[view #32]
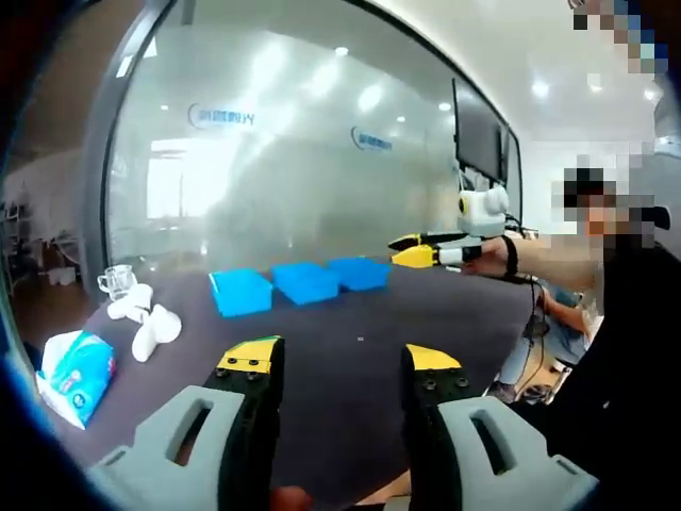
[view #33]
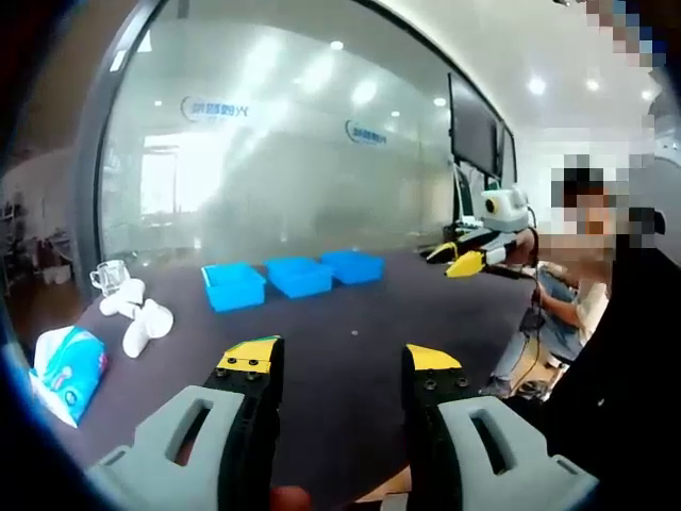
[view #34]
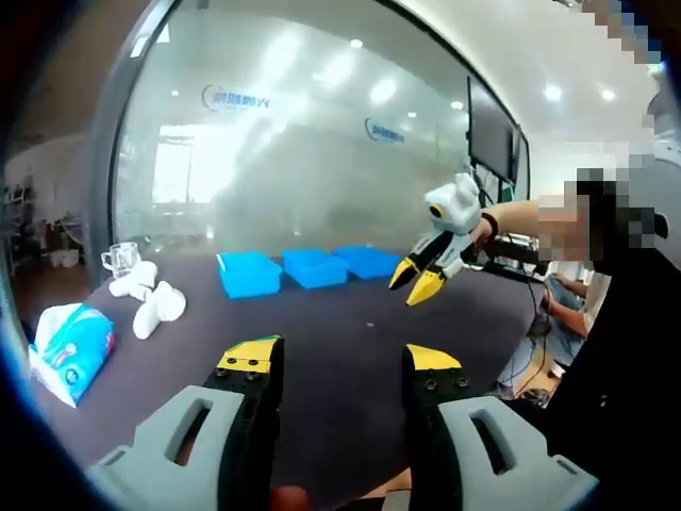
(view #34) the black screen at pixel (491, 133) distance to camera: 773 mm
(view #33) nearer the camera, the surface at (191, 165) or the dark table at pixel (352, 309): The dark table at pixel (352, 309)
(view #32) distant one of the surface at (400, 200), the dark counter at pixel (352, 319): The surface at (400, 200)
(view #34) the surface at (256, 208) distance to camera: 687 mm
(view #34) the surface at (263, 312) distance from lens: 381 mm
